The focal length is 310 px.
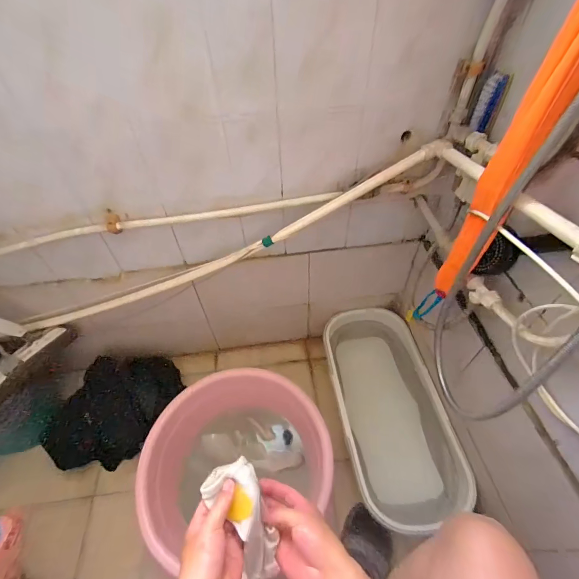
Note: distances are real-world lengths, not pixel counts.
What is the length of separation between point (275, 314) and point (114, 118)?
2.146ft

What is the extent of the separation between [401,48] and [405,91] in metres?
0.062

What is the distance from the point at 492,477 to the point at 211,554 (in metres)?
0.575

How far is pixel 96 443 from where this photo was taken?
86.1 cm

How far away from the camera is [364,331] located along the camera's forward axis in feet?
3.178

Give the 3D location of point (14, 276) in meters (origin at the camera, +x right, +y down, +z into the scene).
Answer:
(-0.615, -0.028, 0.700)

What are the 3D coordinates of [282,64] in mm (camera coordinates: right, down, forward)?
(-11, -345, 481)

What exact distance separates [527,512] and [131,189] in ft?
3.045

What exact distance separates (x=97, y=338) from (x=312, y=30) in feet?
2.861

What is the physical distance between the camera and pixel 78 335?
2.760 ft

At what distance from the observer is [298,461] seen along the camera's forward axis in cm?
78.1

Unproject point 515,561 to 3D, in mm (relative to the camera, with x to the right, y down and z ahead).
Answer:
(264, 319, 367)

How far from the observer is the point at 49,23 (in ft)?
1.367

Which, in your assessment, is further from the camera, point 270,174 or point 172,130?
point 270,174

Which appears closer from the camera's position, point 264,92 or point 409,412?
point 264,92

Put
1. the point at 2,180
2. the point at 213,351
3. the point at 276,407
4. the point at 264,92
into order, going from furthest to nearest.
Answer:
1. the point at 213,351
2. the point at 276,407
3. the point at 2,180
4. the point at 264,92

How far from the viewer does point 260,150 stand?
0.577 metres

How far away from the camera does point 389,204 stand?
0.722 m

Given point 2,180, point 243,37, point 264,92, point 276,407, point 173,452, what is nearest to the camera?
point 243,37

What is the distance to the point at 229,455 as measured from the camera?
824 mm

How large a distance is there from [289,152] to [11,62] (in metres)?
0.415

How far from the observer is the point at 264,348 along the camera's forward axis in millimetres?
1047

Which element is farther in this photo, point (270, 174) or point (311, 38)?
point (270, 174)
